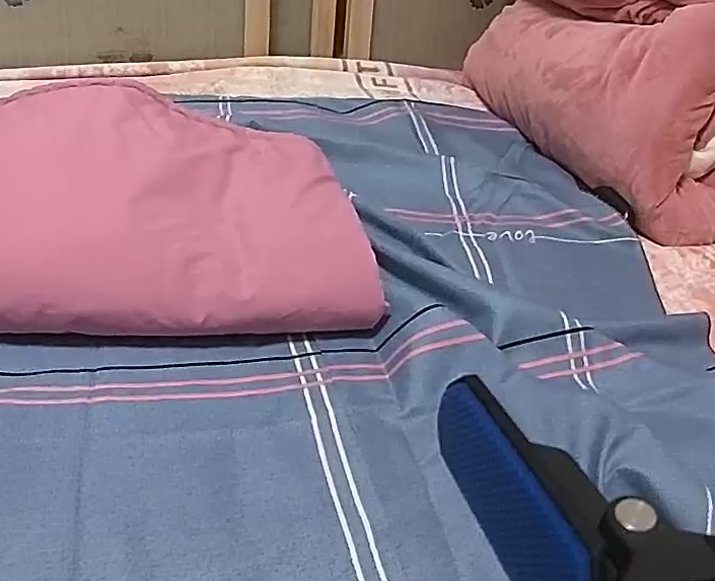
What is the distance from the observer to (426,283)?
59.3 cm

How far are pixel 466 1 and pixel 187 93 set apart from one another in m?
0.701

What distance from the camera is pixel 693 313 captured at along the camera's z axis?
60.7cm

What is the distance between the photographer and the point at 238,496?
390mm

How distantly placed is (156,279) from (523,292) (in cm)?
36.9

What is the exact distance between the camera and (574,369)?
0.527m

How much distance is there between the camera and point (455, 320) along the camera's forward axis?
0.540 metres

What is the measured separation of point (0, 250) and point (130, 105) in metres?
0.246

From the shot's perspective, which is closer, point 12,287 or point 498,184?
point 12,287

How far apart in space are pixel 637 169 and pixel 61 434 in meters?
0.752

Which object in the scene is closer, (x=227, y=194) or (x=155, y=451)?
(x=155, y=451)

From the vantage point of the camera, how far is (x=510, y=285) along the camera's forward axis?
64.7 centimetres

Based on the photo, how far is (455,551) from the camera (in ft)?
1.255

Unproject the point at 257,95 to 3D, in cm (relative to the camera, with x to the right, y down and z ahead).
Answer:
(-16.2, -32.6, 100.7)

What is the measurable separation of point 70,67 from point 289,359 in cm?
89.3

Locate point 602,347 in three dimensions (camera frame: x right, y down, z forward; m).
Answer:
(0.232, 0.057, 0.554)

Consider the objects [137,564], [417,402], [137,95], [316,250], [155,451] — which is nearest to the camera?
[137,564]

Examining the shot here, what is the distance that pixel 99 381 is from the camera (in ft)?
1.447

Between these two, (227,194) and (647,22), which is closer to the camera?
(227,194)

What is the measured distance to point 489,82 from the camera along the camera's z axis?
108.4 centimetres

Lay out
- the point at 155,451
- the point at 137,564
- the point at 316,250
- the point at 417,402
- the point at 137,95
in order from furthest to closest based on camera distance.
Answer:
the point at 137,95 → the point at 316,250 → the point at 417,402 → the point at 155,451 → the point at 137,564

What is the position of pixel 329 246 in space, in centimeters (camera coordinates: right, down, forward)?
(-2.5, -3.8, 55.0)
